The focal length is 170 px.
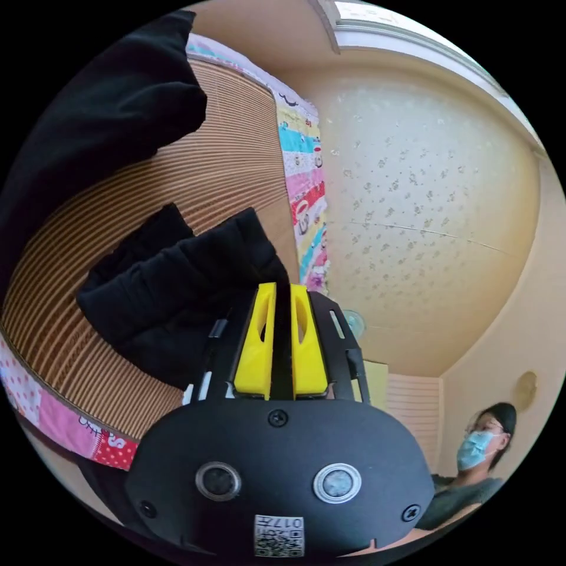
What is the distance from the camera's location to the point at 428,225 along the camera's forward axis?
1035 millimetres

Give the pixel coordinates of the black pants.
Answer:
(170, 289)

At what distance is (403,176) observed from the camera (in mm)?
898

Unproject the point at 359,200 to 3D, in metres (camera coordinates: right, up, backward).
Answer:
(0.598, 0.715, -1.163)

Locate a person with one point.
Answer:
[471, 471]

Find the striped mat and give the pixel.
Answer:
[235,170]

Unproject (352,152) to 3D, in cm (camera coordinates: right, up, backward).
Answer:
(49.9, 101.6, -93.7)

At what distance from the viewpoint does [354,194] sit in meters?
1.15

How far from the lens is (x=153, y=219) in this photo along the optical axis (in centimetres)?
19.0

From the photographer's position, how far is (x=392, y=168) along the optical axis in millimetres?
898

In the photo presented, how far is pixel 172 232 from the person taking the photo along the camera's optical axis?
0.21 metres

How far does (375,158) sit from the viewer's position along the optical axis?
0.90 metres

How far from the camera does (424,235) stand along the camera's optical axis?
1098 millimetres
